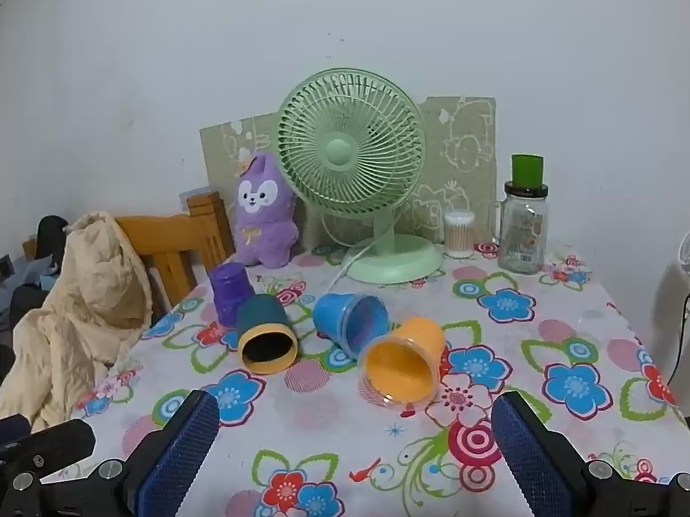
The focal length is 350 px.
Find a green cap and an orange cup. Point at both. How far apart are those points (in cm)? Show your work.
Green cap: at (527, 170), depth ≈ 46.4 cm
Orange cup: at (404, 360), depth ≈ 35.8 cm
Difference in the image plane ≈ 33.2 cm
Depth difference = 46.4 - 35.8 = 10.6 cm
Distance = sqrt(difference in the image plane^2 + depth difference^2) = sqrt(33.2^2 + 10.6^2) = 34.9 cm
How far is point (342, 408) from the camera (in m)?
0.34
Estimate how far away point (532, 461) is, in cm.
8.1
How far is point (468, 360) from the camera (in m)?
0.37
